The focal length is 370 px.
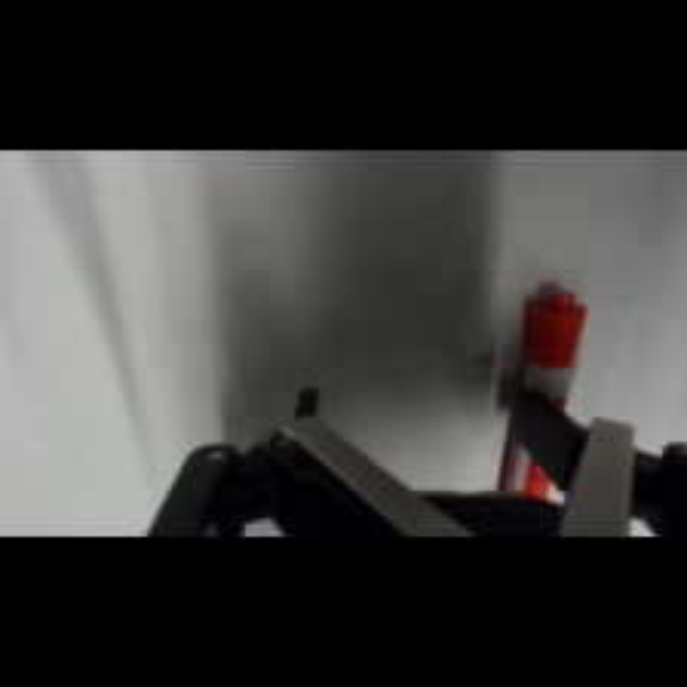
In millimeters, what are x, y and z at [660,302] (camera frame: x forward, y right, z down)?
(154, 132, -19)

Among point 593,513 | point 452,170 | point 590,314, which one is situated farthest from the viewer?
point 590,314

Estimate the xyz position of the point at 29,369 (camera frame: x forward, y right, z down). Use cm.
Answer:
(15.4, -13.1, 0.9)

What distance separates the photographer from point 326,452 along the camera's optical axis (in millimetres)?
97

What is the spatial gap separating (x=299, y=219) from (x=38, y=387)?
0.131m

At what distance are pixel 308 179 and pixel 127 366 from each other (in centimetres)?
10.6

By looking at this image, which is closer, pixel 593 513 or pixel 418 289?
pixel 593 513

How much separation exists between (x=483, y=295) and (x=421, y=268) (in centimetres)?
2.8

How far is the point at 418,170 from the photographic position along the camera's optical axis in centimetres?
13.3

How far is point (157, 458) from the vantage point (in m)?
0.172

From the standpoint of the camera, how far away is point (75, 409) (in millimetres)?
161

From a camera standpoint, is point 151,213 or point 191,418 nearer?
point 151,213

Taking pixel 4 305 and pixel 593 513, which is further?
pixel 4 305

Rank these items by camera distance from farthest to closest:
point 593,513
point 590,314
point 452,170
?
point 590,314, point 452,170, point 593,513

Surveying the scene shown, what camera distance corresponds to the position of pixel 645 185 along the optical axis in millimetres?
138

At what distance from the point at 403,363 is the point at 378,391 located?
17 mm

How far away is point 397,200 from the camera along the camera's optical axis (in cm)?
13.6

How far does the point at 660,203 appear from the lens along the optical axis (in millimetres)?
140

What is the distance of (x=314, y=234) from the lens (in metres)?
0.139

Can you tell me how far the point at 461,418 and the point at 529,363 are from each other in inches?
1.52

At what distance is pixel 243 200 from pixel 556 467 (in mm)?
141

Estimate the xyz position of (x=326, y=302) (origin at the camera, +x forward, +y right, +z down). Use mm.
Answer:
(149, -7, -19)

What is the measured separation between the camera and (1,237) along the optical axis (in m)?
0.135
